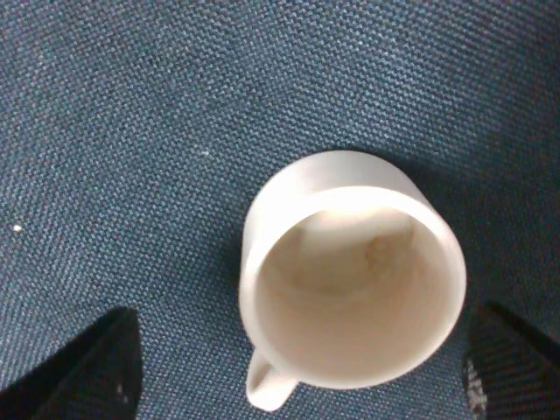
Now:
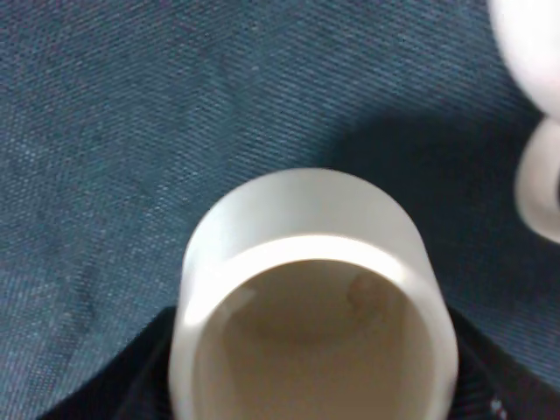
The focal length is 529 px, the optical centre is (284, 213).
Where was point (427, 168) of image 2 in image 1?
out of view
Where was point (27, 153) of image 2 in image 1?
out of view
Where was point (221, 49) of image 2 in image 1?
out of view
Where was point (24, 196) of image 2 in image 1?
out of view
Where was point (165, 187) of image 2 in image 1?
out of view
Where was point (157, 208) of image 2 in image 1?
out of view
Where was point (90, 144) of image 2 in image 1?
out of view
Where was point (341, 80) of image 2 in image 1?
out of view
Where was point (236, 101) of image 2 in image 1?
out of view
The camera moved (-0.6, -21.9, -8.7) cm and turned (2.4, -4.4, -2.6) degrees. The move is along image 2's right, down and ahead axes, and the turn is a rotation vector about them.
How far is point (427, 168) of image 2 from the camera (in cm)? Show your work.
Match in image 1: out of view, so can't triangulate
Depth: about 16.1 cm
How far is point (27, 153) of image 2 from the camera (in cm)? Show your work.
Match in image 1: out of view, so can't triangulate
Depth: about 16.4 cm
